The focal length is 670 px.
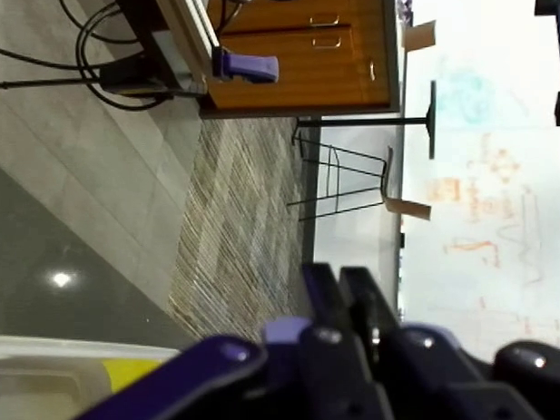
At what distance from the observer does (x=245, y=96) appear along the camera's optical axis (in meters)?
3.002

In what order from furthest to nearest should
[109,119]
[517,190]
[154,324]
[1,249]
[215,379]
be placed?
1. [517,190]
2. [109,119]
3. [154,324]
4. [1,249]
5. [215,379]

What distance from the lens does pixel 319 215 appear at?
217.12 inches

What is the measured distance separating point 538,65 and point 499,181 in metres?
0.884

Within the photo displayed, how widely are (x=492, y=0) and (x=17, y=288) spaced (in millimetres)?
5453

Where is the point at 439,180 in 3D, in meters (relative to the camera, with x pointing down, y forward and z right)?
(-0.218, 5.273, 1.216)

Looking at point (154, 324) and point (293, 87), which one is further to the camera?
point (293, 87)

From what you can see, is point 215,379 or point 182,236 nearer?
point 215,379

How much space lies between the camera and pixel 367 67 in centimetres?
262.3

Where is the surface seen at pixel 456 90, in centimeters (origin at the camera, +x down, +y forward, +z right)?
(-90.7, 527.3, 132.8)

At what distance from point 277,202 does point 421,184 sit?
124.6cm

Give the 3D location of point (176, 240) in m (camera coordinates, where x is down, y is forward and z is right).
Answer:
(0.133, 2.835, -0.447)

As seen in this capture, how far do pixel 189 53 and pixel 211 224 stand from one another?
9.014ft

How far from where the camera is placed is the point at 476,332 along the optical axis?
514.6 centimetres

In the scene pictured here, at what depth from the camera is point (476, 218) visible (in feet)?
17.036

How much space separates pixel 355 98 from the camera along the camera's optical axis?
9.219 feet

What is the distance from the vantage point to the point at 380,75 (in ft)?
8.698

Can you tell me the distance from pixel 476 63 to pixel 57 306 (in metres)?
5.288

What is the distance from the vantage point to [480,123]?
205.62 inches

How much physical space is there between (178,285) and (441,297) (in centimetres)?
290.8

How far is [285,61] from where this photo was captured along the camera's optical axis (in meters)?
2.709

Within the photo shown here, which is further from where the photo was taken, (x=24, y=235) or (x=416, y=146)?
(x=416, y=146)

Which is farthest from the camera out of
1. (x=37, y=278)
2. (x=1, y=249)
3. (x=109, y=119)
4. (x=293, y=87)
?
(x=293, y=87)
